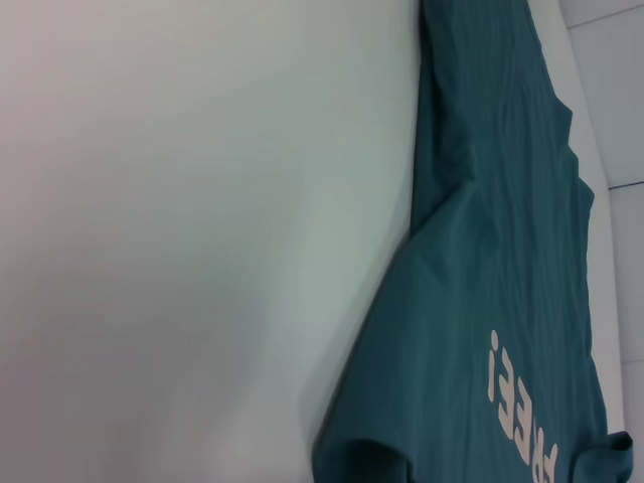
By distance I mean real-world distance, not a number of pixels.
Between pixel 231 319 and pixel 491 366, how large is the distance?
25.5 cm

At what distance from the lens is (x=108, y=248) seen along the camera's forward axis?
0.443 feet

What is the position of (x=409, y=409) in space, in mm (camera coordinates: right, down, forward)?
(33, 57, 214)

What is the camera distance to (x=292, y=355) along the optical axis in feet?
0.63

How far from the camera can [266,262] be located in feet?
0.61

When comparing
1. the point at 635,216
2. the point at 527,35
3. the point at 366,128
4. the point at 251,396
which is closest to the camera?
the point at 251,396

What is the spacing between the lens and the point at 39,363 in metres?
0.12

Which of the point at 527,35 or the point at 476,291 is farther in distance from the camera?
the point at 527,35

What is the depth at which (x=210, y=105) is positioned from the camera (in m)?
0.17

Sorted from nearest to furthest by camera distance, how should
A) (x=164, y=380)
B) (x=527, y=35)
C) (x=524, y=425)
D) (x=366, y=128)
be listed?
(x=164, y=380), (x=366, y=128), (x=524, y=425), (x=527, y=35)

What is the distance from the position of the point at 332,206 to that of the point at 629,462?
1.596ft

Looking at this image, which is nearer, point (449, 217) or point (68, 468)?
point (68, 468)

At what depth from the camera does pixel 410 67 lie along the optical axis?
33.0 centimetres

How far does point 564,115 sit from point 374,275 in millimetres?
582

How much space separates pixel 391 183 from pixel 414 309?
65 mm

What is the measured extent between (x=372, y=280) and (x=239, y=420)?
0.331 ft

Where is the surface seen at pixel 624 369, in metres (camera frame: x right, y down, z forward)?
(0.507, 0.203, 1.016)

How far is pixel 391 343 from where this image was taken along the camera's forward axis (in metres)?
0.23

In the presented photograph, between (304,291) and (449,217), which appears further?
(449,217)

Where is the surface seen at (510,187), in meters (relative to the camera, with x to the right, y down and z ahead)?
(0.155, -0.046, 0.488)

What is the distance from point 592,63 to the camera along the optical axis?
1030 mm

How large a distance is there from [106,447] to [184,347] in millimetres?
31

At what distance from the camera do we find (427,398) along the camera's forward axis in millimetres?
246
